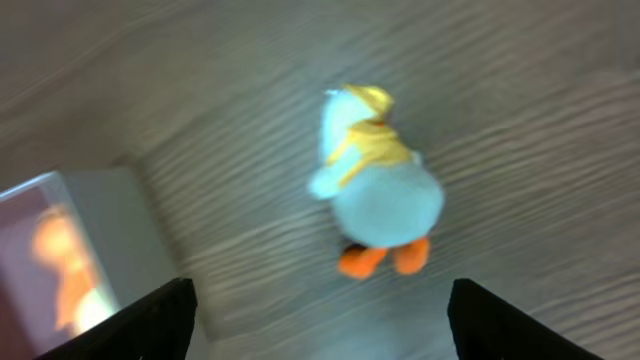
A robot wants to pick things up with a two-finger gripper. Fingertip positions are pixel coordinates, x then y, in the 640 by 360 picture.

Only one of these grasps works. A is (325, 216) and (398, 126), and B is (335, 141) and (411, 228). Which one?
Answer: A

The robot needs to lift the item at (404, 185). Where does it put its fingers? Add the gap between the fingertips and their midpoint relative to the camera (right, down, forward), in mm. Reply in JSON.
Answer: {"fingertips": [[325, 215], [423, 152]], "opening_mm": 90, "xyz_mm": [44, 5, 253]}

